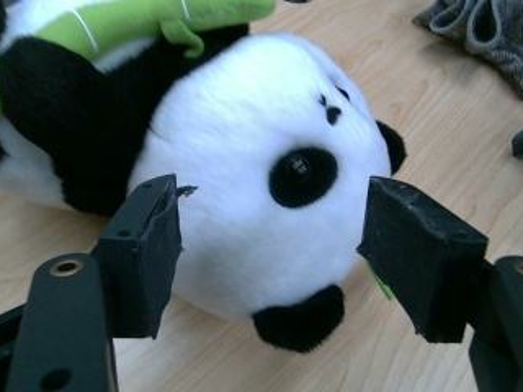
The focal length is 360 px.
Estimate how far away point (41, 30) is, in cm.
12.6
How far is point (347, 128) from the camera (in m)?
0.14
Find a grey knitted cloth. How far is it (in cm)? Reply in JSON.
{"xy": [518, 33], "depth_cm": 31.7}
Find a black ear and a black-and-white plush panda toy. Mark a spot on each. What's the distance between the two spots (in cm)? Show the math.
Black ear: pixel (296, 327), depth ≈ 13.4 cm
Black-and-white plush panda toy: pixel (241, 116), depth ≈ 12.5 cm
Offset across the image ≈ 8.1 cm
Depth offset = 13.4 - 12.5 = 0.9 cm
Straight-line distance = √(offset across the image² + depth offset²) = √(8.1² + 0.9²) = 8.1 cm
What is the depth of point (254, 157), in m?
0.12
